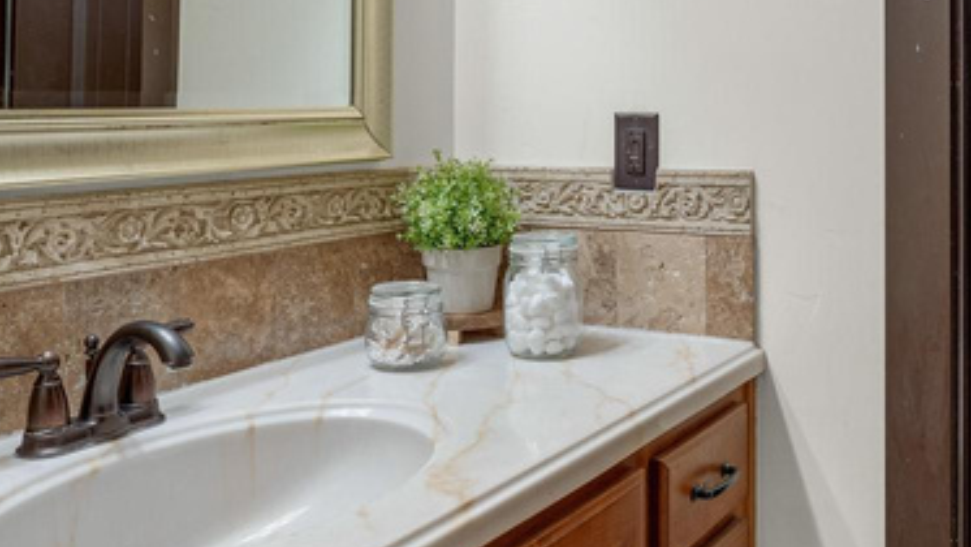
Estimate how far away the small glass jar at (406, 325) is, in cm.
140.8
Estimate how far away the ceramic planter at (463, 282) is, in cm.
158.8
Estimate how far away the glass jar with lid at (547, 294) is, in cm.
147.7
